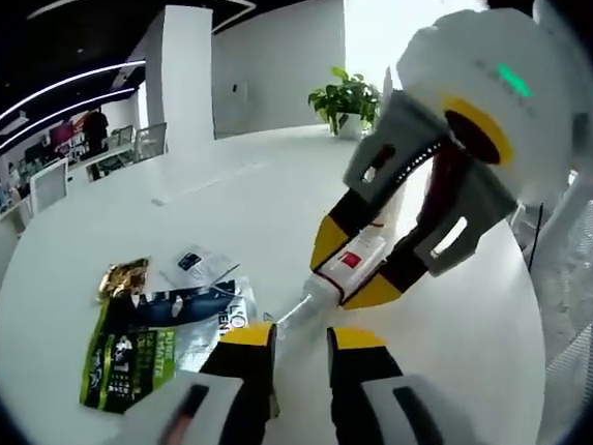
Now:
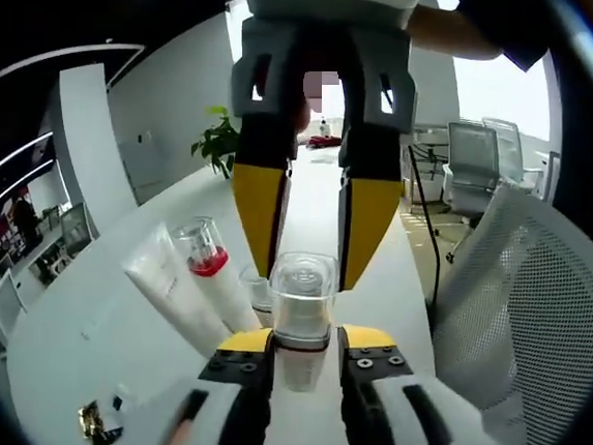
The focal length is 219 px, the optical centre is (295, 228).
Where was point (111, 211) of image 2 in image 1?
[189, 144]
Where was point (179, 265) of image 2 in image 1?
hidden
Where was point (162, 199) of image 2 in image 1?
[264, 134]
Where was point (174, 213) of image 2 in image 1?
[281, 143]
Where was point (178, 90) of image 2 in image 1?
[285, 53]
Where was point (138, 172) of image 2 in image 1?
[224, 118]
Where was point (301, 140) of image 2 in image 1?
hidden
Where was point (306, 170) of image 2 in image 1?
hidden
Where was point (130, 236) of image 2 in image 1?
[230, 148]
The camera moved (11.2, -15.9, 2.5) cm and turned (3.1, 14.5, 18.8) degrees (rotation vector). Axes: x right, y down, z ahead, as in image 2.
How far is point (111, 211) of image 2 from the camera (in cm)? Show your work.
Same point in image 1: (189, 144)
Lens distortion: too large to triangulate
Depth ≈ 199.0 cm
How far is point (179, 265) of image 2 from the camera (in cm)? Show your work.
Same point in image 1: hidden, so can't triangulate
Depth ≈ 17.0 cm
